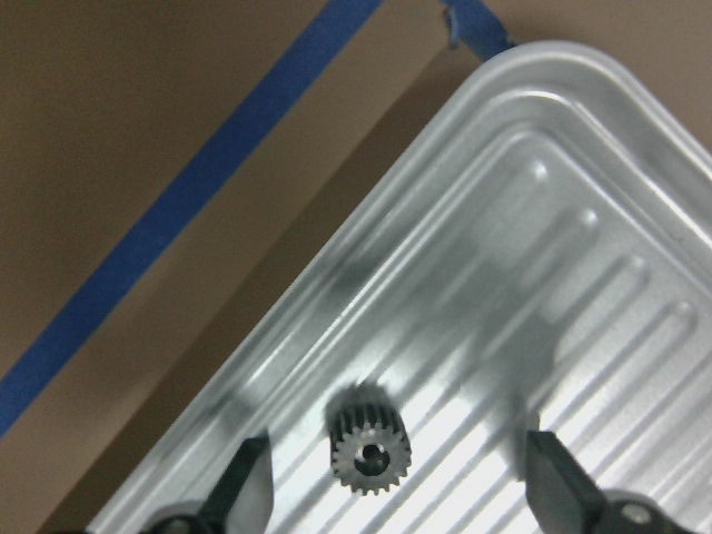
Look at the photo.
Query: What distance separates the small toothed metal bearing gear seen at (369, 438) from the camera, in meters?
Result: 0.132 m
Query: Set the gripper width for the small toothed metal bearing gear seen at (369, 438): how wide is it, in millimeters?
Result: 20 mm
